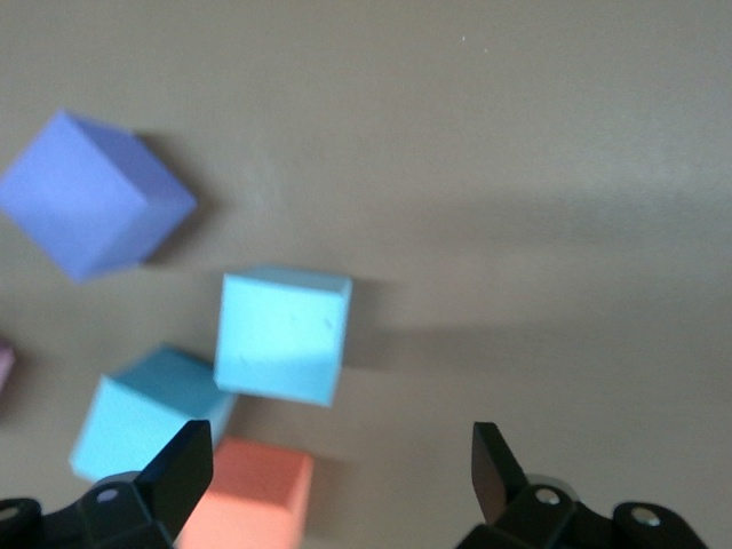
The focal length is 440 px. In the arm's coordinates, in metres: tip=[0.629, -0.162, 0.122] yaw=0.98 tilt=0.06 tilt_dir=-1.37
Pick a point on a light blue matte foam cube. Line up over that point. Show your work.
Light blue matte foam cube: pixel (283, 323)
Going straight down, the gripper lands at: (361, 350)
Offset right in the picture ≈ -0.036 m
Offset up in the picture ≈ 0.032 m
Picture right, in the arm's axes = (cos(yaw), sin(yaw)) = (cos(0.98), sin(0.98)) = (0.557, 0.830)
Picture up, in the arm's axes = (-sin(yaw), cos(yaw)) = (-0.830, 0.557)
Move = offset right * picture right + offset up * picture up = -0.036 * (0.557, 0.830) + 0.032 * (-0.830, 0.557) = (-0.047, -0.012) m
Goal = tip + move = (0.629, -0.162) + (-0.047, -0.012) = (0.582, -0.174) m
Distance to move = sqrt((-0.047)^2 + (-0.012)^2) = 0.049 m
Already lined up (within 0.02 m)? 0.049 >= 0.02, so no
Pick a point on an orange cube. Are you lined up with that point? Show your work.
Orange cube: pixel (253, 508)
Going straight down, the gripper lands at: (361, 350)
Offset right in the picture ≈ -0.059 m
Offset up in the picture ≈ -0.074 m
Picture right, in the arm's axes = (cos(yaw), sin(yaw)) = (cos(0.98), sin(0.98)) = (0.557, 0.830)
Picture up, in the arm's axes = (-sin(yaw), cos(yaw)) = (-0.830, 0.557)
Move = offset right * picture right + offset up * picture up = -0.059 * (0.557, 0.830) + (-0.074) * (-0.830, 0.557) = (0.029, -0.090) m
Goal = tip + move = (0.629, -0.162) + (0.029, -0.090) = (0.658, -0.252) m
Distance to move = sqrt(0.029^2 + (-0.090)^2) = 0.095 m
Lined up (within 0.02 m)? 0.095 >= 0.02, so no
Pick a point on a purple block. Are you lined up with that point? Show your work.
Purple block: pixel (87, 191)
Going straight down, the gripper lands at: (361, 350)
Offset right in the picture ≈ -0.133 m
Offset up in the picture ≈ 0.100 m
Picture right, in the arm's axes = (cos(yaw), sin(yaw)) = (cos(0.98), sin(0.98)) = (0.557, 0.830)
Picture up, in the arm's axes = (-sin(yaw), cos(yaw)) = (-0.830, 0.557)
Move = offset right * picture right + offset up * picture up = -0.133 * (0.557, 0.830) + 0.100 * (-0.830, 0.557) = (-0.157, -0.055) m
Goal = tip + move = (0.629, -0.162) + (-0.157, -0.055) = (0.472, -0.217) m
Distance to move = sqrt((-0.157)^2 + (-0.055)^2) = 0.166 m
Lined up (within 0.02 m)? 0.166 >= 0.02, so no
